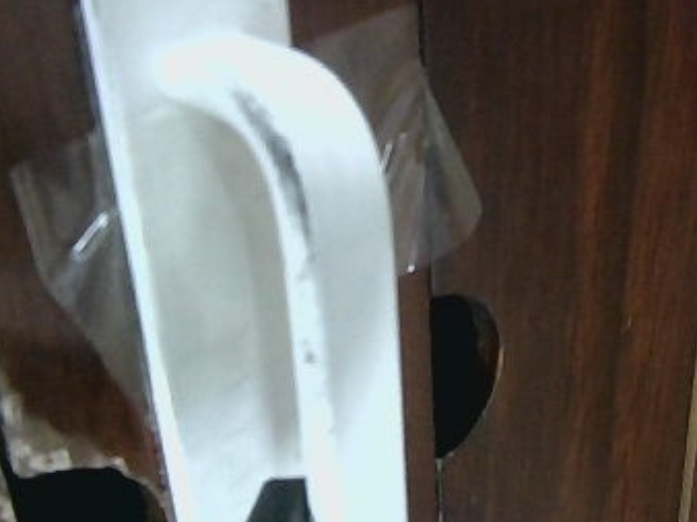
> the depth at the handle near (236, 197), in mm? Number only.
142
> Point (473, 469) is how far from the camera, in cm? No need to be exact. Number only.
21
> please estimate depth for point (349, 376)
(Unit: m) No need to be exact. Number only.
0.13
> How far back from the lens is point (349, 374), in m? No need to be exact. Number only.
0.13
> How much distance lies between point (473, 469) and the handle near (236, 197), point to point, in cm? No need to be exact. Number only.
10
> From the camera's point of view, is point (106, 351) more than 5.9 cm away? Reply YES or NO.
YES.
